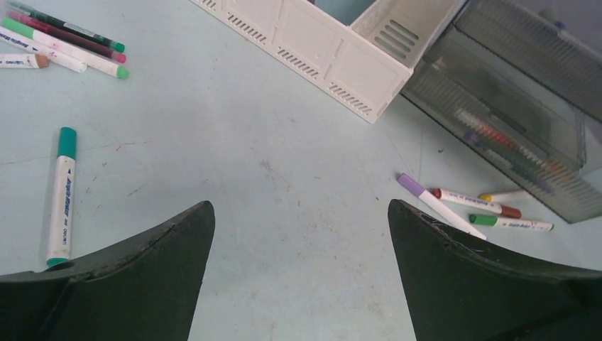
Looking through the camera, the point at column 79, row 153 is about 26.6cm away.
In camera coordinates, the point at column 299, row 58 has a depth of 37.9cm.
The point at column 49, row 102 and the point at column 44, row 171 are 7.4cm apart.
